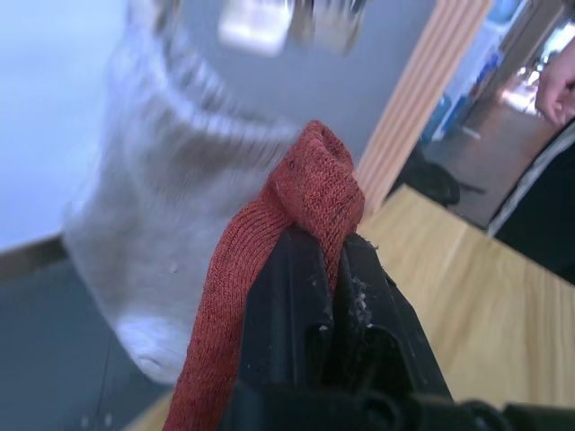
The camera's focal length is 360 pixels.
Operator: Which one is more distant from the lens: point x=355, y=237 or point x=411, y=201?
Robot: Point x=411, y=201
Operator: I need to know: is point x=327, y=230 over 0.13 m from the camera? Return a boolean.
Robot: False
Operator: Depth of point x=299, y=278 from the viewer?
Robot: 0.065 m
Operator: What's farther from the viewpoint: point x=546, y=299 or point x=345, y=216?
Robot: Point x=546, y=299
